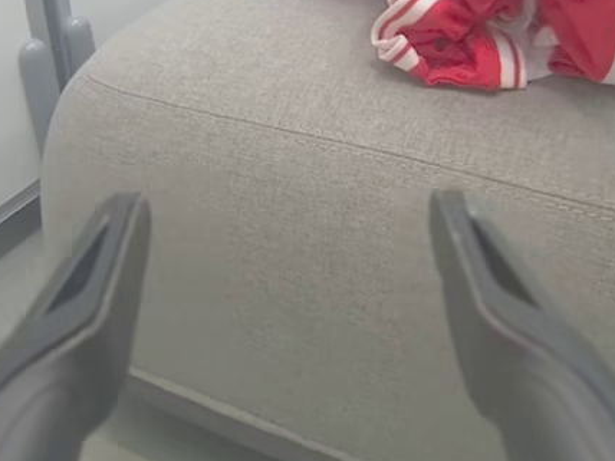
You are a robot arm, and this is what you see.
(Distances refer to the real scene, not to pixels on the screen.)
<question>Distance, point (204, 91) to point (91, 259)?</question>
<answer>0.338m.</answer>
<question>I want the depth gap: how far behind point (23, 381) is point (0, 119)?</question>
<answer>0.662m.</answer>
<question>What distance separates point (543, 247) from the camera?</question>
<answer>0.348m.</answer>
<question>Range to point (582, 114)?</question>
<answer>0.365m.</answer>
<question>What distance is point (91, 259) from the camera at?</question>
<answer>0.095m.</answer>
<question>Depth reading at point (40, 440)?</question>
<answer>0.076m.</answer>
